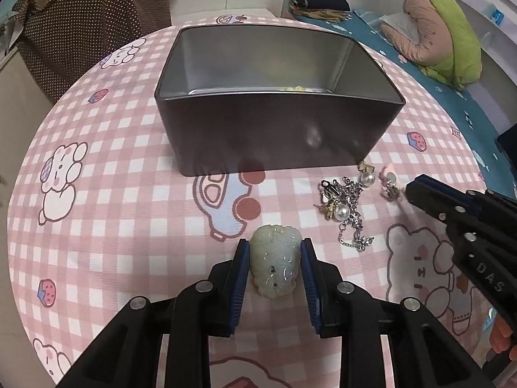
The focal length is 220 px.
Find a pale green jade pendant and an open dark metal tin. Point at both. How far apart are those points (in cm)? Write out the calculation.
Pale green jade pendant: at (275, 260), depth ~ 11.9 cm
Open dark metal tin: at (276, 99), depth ~ 10.1 cm
Difference across the image ~ 8.2 cm
Depth difference = 11.9 - 10.1 = 1.8 cm
Distance = sqrt(difference across the image**2 + depth difference**2) = sqrt(8.2**2 + 1.8**2) = 8.4 cm
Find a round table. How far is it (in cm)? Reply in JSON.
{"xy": [95, 171], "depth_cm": 13.4}
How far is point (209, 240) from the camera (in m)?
0.129
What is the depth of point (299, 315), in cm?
11.6
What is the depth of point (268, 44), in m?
0.156
